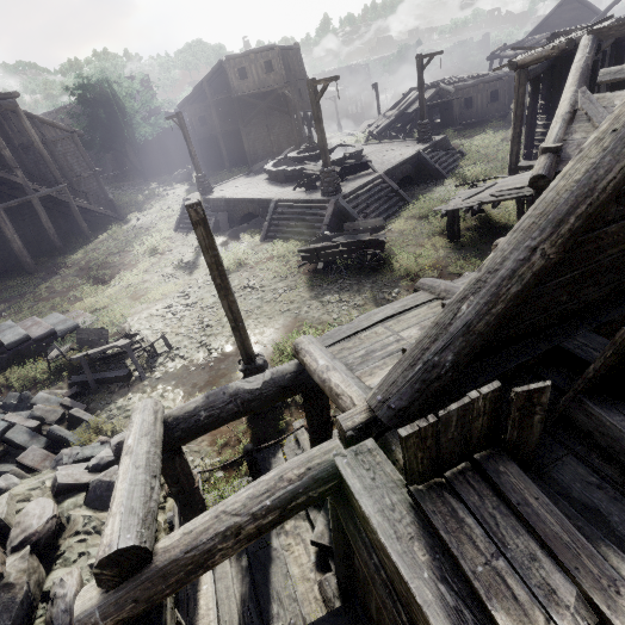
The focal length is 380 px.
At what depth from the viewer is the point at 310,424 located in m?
6.59

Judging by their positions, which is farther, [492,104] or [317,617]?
[492,104]

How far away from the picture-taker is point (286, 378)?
5650mm

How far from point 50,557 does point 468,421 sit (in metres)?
7.13

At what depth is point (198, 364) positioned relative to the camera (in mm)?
10888

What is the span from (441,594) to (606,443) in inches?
65.9

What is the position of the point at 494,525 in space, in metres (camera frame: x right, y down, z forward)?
(1.15, 1.34, 2.51)

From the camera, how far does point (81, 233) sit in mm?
26042

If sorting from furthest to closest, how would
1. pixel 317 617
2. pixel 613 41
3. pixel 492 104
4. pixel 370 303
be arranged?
pixel 492 104 → pixel 613 41 → pixel 370 303 → pixel 317 617

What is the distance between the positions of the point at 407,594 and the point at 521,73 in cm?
1746

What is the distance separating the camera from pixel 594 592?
2100 mm

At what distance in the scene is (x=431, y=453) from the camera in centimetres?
270

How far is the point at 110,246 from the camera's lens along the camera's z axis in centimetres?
2361

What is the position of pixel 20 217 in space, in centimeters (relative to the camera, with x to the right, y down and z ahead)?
(-1850, -605, 2383)

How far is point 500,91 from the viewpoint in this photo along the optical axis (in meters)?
31.5

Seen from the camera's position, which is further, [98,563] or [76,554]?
[76,554]

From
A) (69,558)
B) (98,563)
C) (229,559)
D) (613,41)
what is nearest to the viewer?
(98,563)

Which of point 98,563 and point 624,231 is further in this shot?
point 624,231

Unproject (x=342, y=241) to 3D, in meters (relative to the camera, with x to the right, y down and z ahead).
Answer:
(1.06, -2.50, 13.19)

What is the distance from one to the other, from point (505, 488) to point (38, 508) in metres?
7.48

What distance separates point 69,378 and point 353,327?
33.3ft

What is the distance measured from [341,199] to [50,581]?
48.3 feet

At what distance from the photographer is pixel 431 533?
263 centimetres
